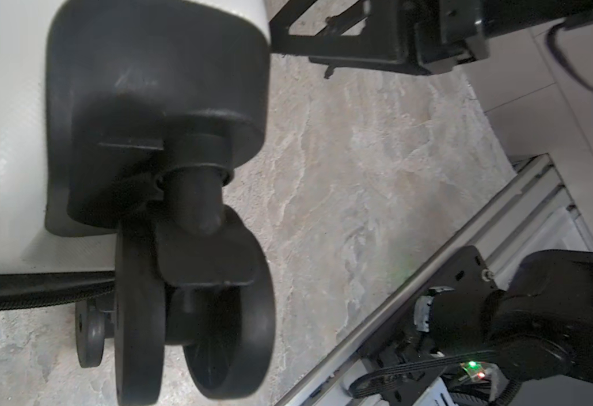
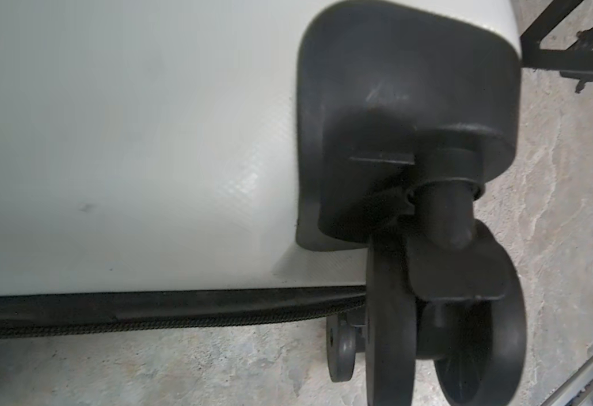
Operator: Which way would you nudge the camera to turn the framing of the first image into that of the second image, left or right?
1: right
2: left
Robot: 2
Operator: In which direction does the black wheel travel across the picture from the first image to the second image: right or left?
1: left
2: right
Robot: 2
